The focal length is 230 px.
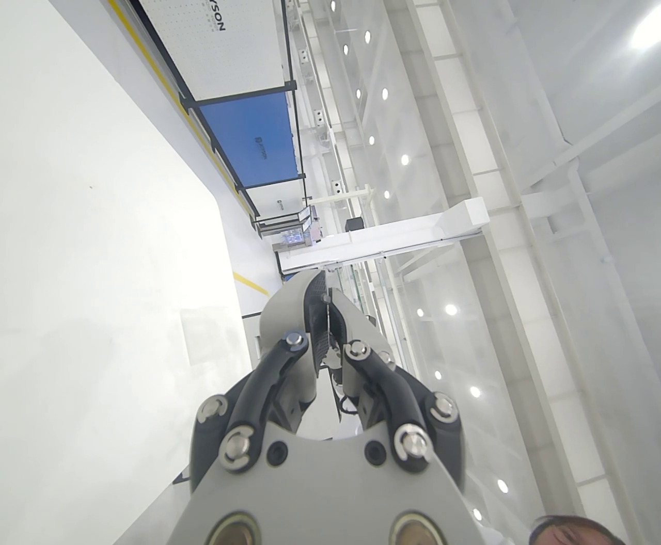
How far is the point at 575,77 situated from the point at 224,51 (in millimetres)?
3362

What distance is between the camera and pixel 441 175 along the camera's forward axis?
149.72 inches

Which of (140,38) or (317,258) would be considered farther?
(317,258)

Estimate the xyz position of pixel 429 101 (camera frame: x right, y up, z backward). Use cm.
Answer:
(170.1, 290.6, -375.5)

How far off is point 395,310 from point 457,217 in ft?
7.199

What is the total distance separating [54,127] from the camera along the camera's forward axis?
8.86 inches

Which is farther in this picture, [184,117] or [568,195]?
[568,195]

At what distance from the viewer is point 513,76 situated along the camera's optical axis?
2.996 metres

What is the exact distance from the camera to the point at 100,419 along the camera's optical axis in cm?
21.9

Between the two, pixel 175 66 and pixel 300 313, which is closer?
pixel 300 313

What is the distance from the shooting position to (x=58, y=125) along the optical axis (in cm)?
22.8

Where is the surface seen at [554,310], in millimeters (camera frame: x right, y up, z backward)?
(2896, -392, -2912)

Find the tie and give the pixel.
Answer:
(326,317)

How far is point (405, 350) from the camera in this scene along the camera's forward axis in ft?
15.479

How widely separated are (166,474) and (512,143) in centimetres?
451.7

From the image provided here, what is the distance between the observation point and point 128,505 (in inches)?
8.90

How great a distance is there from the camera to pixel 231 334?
1.870 ft

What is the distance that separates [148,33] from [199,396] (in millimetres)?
2073
